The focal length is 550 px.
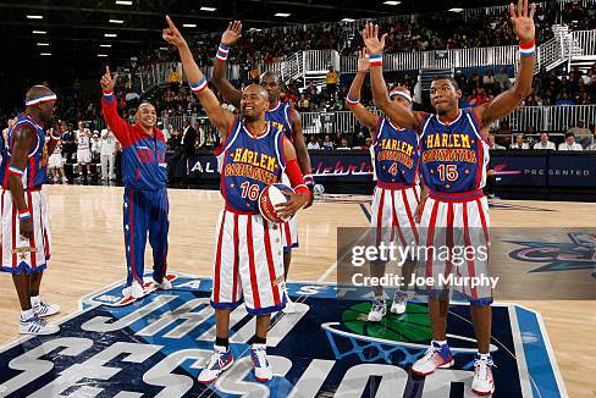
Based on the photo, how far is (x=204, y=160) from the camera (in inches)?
662

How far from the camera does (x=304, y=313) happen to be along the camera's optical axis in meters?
4.97

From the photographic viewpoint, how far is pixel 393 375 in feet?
12.3

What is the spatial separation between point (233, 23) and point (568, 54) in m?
20.6

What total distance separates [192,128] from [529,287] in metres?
12.3

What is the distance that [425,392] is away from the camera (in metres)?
3.52

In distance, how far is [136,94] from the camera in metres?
27.3

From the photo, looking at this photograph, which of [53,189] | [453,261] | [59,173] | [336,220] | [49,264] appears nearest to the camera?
[453,261]

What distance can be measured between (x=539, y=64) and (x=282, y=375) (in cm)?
2171

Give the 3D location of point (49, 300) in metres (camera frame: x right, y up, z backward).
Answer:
(-2.42, -0.99, -5.32)

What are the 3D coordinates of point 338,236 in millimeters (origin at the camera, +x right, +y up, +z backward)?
(620, -567, -8535)

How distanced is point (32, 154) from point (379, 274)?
308cm

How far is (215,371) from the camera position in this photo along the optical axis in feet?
12.1

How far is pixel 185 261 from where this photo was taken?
271 inches

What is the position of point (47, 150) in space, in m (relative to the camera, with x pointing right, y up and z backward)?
(-2.20, 0.42, -4.74)

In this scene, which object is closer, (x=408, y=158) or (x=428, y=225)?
(x=428, y=225)

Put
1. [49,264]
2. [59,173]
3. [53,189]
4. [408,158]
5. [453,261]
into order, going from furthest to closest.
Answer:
1. [59,173]
2. [53,189]
3. [49,264]
4. [408,158]
5. [453,261]

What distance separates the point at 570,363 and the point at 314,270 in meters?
3.03

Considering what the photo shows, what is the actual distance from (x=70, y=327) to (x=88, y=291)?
1.13 meters

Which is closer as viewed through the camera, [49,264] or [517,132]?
[49,264]

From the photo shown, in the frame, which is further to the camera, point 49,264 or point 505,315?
point 49,264

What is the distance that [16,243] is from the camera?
173 inches

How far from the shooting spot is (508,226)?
9.17m
